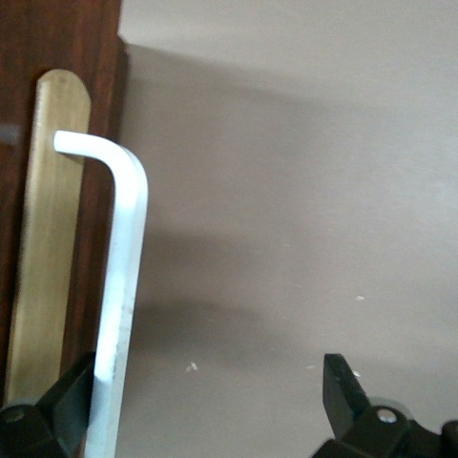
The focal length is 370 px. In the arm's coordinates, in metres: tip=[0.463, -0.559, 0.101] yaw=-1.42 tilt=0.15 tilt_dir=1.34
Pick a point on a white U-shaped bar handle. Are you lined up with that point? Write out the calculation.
White U-shaped bar handle: pixel (119, 285)
Going straight down, the gripper lands at: (245, 311)
Offset right in the picture ≈ -0.024 m
Offset up in the picture ≈ 0.045 m
Picture right, in the arm's axes = (cos(yaw), sin(yaw)) = (cos(-1.42), sin(-1.42)) = (0.150, -0.989)
Picture up, in the arm's axes = (-sin(yaw), cos(yaw)) = (0.989, 0.150)
Move = offset right × picture right + offset up × picture up = -0.024 × (0.150, -0.989) + 0.045 × (0.989, 0.150) = (0.041, 0.030) m
Target = tip + move = (0.463, -0.559) + (0.041, 0.030) = (0.504, -0.529) m
Distance to move = √(0.041² + 0.030²) = 0.051 m
Lined up (within 0.02 m)? 0.051 ≥ 0.02, so no
